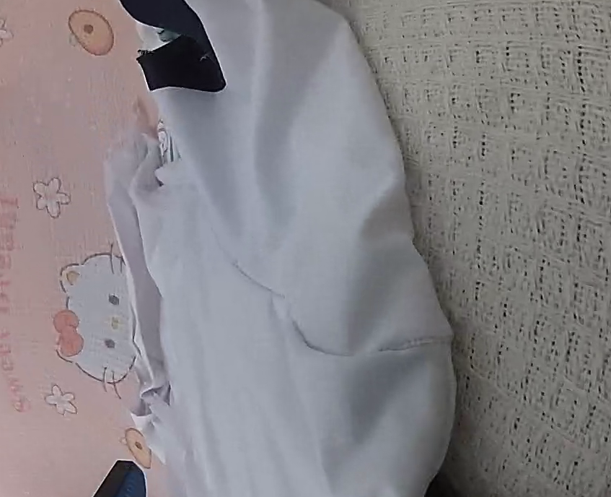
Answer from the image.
Input: Report the depth value at the surface at (306,84). In cm, please.
Output: 11.0 centimeters
Input: How much distance separates the camera from the surface at (13,71)? In cm, please.
Output: 40.8 centimeters
Input: I need to know: is the surface at (6,219) nearer the camera than the surface at (84,410) is?
Output: yes
Input: What depth does the camera see the surface at (101,342) at? In cm, please.
Output: 51.4 centimeters
